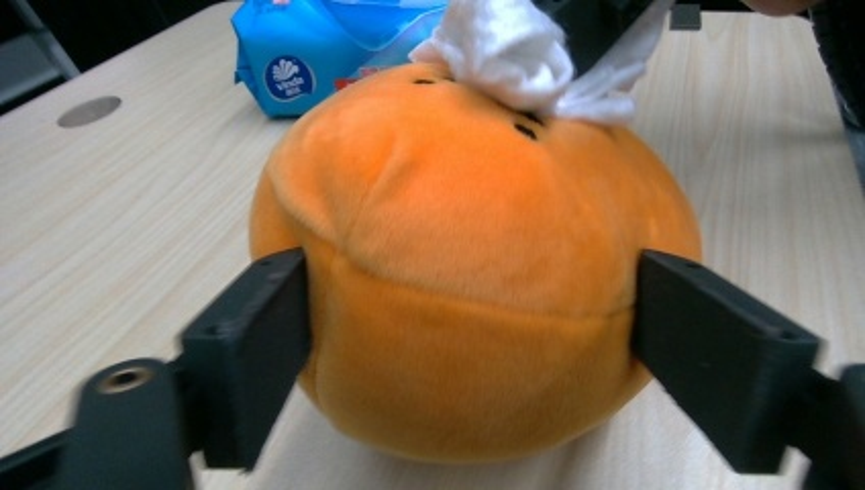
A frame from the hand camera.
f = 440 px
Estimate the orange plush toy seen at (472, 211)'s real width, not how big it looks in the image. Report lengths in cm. 8.0 centimeters.
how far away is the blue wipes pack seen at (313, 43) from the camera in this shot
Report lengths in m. 0.265 meters.
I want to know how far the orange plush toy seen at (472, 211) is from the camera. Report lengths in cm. 7.3 centimeters.
